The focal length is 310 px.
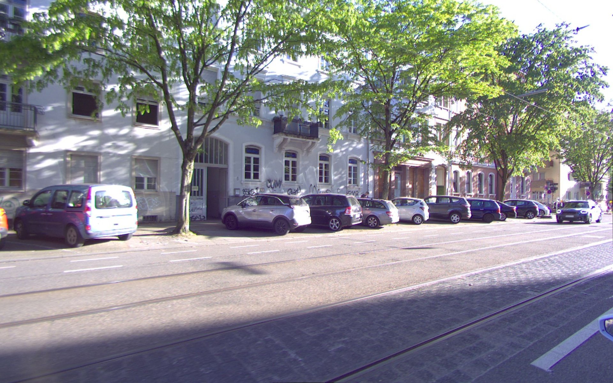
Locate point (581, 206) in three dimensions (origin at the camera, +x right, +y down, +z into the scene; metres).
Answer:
(18.87, 0.88, 21.75)

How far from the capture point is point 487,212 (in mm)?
21664

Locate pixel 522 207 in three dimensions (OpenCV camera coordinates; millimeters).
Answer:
(17987, 1108, 26439)

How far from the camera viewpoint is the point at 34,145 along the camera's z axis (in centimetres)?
1291

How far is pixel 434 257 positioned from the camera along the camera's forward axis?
7960 millimetres

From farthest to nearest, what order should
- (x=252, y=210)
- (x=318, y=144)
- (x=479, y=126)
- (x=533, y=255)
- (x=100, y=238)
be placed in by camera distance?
(x=479, y=126), (x=318, y=144), (x=252, y=210), (x=100, y=238), (x=533, y=255)

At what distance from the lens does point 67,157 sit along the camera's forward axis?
1348 cm

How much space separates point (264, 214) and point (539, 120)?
2475 centimetres

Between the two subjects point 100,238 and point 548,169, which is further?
point 548,169

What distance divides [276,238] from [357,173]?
42.4 ft

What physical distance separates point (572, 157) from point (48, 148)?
51.3 metres

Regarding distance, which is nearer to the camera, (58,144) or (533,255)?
(533,255)

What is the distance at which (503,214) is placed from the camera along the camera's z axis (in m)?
23.5

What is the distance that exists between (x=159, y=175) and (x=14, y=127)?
562 cm

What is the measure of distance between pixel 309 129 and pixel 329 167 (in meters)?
3.04

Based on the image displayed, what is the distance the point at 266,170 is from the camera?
18.9 m

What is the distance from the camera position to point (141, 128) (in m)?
15.1

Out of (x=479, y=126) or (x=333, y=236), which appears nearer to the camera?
(x=333, y=236)

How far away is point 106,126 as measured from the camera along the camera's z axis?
1428cm

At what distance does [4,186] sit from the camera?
41.2 ft

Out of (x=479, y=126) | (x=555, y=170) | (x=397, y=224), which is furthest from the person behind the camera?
(x=555, y=170)

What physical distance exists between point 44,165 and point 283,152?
1147 centimetres

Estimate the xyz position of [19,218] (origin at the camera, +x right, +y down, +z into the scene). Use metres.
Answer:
(-9.48, 0.76, 10.31)
